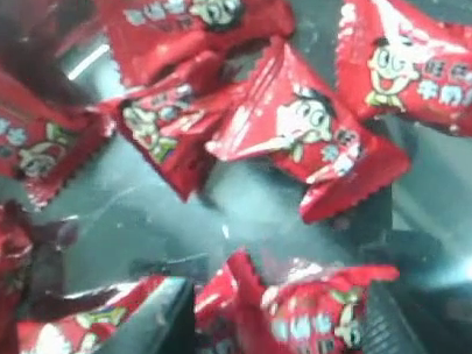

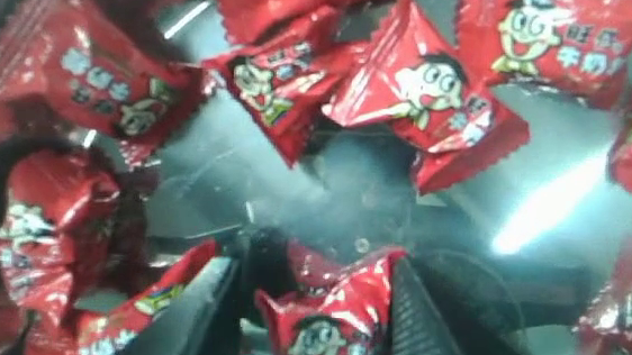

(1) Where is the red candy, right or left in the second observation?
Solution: Right
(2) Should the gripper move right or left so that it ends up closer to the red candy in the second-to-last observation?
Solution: Right
